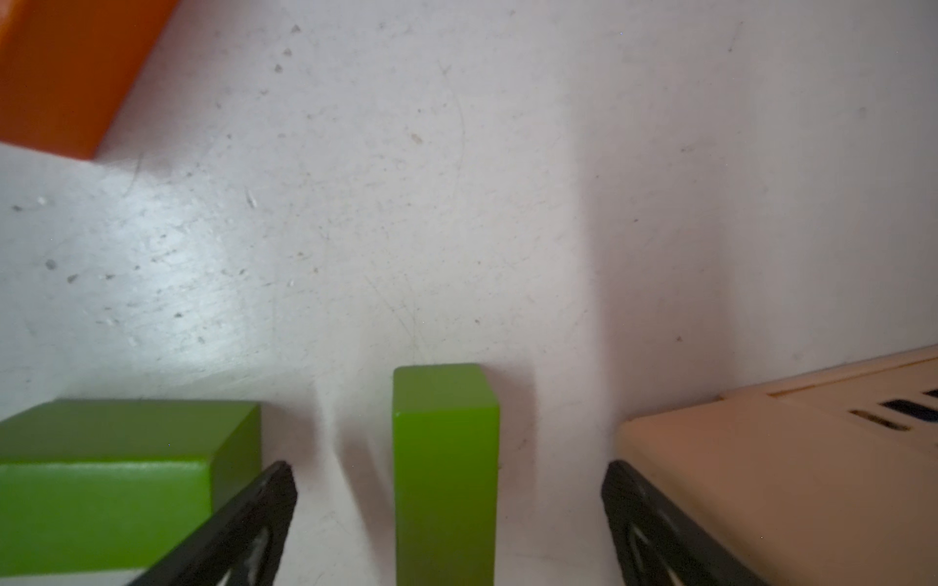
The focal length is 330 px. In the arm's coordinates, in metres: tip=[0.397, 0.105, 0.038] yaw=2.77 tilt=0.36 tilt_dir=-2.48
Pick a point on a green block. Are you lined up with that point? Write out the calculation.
Green block: pixel (444, 456)
Going straight down, the gripper lands at: (455, 479)
Gap right in the image ≈ -0.004 m
Gap up in the image ≈ 0.008 m
Image right, in the arm's axes = (cos(yaw), sin(yaw)) = (cos(2.77), sin(2.77)) = (-0.932, 0.363)
Image up, in the arm's axes = (-sin(yaw), cos(yaw)) = (-0.363, -0.932)
Move = gap right × image right + gap up × image up = -0.004 × (-0.932, 0.363) + 0.008 × (-0.363, -0.932) = (0.001, -0.009) m
New position = tip + move = (0.397, 0.105) + (0.001, -0.009) = (0.398, 0.096) m
Distance to move = √(0.001² + (-0.009)²) = 0.009 m
Lined up (within 0.02 m)? 0.009 < 0.02, so yes
